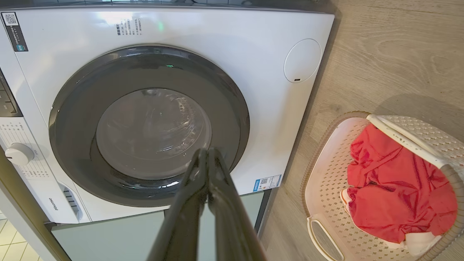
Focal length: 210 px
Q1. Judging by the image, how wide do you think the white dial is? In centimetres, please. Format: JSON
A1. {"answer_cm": 5.6}

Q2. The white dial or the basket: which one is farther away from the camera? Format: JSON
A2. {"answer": "white dial"}

